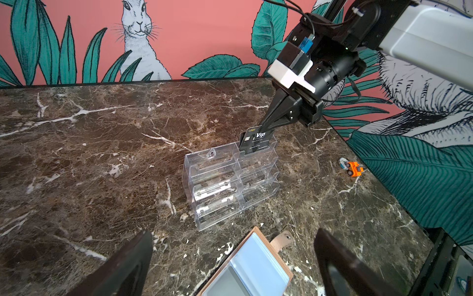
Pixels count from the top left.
the black Vip credit card lateral offset from the jaws (centimetres): 4.4 to the right
viewer distance to the black Vip credit card (centimetres): 34.2
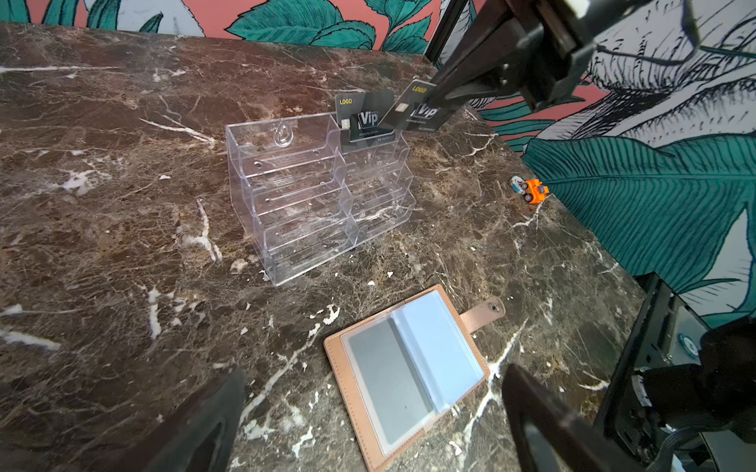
the card holder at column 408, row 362 lateral offset from the jaws (centimetres): 3.6 to the right
viewer distance to the card holder (centimetres): 25.8
